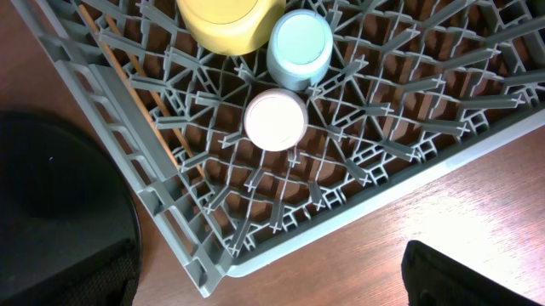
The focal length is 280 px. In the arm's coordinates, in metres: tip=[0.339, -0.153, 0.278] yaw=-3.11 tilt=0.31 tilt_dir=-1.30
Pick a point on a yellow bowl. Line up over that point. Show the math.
Yellow bowl: at (230, 25)
Spot straight below the gripper: (286, 153)
Gap right in the picture ~ -0.056 m
Gap up in the picture ~ 0.136 m
Picture right, in the arm's axes = (cos(yaw), sin(yaw)) = (cos(-3.11), sin(-3.11)) = (-1.000, -0.032)
Picture up, in the arm's axes = (-sin(yaw), cos(yaw)) = (0.032, -1.000)
Move = gap right * picture right + gap up * picture up = -0.056 * (-1.000, -0.032) + 0.136 * (0.032, -1.000) = (0.060, -0.134) m
Goal = tip + move = (0.339, -0.153) + (0.060, -0.134) = (0.399, -0.287) m
Length of the move = sqrt(0.060**2 + (-0.134)**2) = 0.147 m
Already lined up (within 0.02 m)? 0.147 >= 0.02, so no
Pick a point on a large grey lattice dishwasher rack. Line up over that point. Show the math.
Large grey lattice dishwasher rack: at (224, 241)
Spot straight below the gripper: (286, 153)
Gap right in the picture ~ -0.085 m
Gap up in the picture ~ -0.127 m
Picture right, in the arm's axes = (cos(yaw), sin(yaw)) = (cos(-3.11), sin(-3.11)) = (-1.000, -0.032)
Picture up, in the arm's axes = (-sin(yaw), cos(yaw)) = (0.032, -1.000)
Move = gap right * picture right + gap up * picture up = -0.085 * (-1.000, -0.032) + (-0.127) * (0.032, -1.000) = (0.081, 0.130) m
Goal = tip + move = (0.339, -0.153) + (0.081, 0.130) = (0.420, -0.023) m
Length of the move = sqrt(0.081**2 + 0.130**2) = 0.153 m
Already lined up (within 0.02 m)? 0.153 >= 0.02, so no
